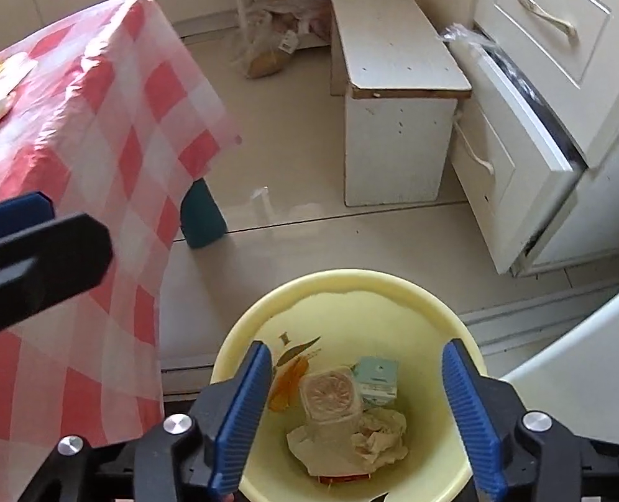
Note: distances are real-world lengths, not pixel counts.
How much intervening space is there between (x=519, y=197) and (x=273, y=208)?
422 mm

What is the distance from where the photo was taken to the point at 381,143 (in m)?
0.562

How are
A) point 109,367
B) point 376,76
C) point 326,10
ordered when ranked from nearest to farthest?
1. point 109,367
2. point 376,76
3. point 326,10

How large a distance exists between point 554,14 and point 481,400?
0.420m

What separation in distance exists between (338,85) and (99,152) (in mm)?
686

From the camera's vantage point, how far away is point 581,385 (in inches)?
6.66

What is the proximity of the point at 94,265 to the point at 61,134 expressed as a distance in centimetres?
18.5

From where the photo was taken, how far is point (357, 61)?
1.605ft

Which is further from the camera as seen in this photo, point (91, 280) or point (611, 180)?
point (611, 180)

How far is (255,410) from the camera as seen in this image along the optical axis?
3.86 inches

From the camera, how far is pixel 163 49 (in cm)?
35.8

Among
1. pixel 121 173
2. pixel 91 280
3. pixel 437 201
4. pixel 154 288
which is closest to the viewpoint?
pixel 91 280

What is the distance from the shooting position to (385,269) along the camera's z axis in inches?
23.79

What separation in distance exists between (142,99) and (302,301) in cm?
25.4

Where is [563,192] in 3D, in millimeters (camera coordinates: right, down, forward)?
(275, -66, 346)

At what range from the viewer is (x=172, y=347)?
1.835 feet

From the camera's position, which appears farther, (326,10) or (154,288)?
(326,10)

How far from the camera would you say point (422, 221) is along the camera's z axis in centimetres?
64.6

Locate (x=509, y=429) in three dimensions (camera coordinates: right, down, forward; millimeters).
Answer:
(42, 39, 68)

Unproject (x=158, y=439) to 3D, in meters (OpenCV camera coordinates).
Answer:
(-0.034, 0.040, 0.071)

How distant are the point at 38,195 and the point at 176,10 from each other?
1161 millimetres

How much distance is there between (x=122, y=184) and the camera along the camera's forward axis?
0.992 ft

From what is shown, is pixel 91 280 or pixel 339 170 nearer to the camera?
pixel 91 280
